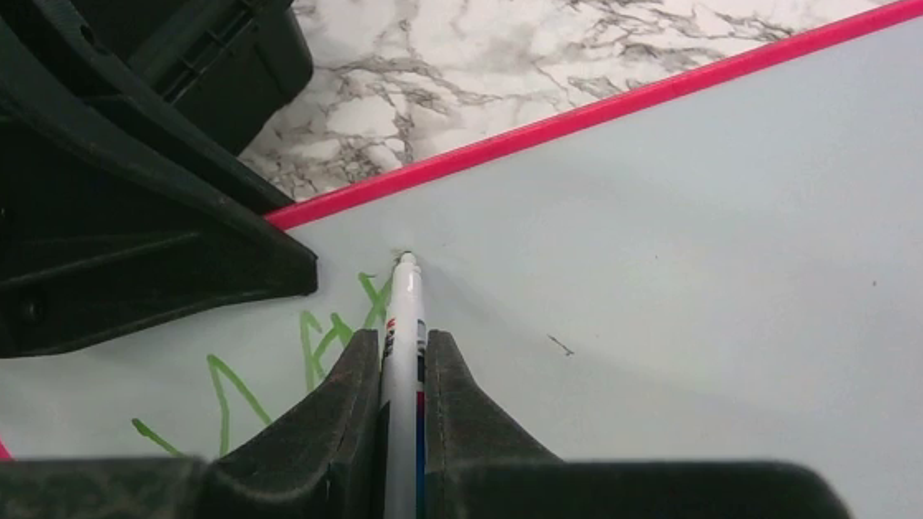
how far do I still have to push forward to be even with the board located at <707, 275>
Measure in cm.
approx. 4.3 centimetres
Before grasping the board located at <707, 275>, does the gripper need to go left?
no
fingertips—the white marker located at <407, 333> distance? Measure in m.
approx. 0.004 metres
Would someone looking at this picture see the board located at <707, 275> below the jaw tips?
no
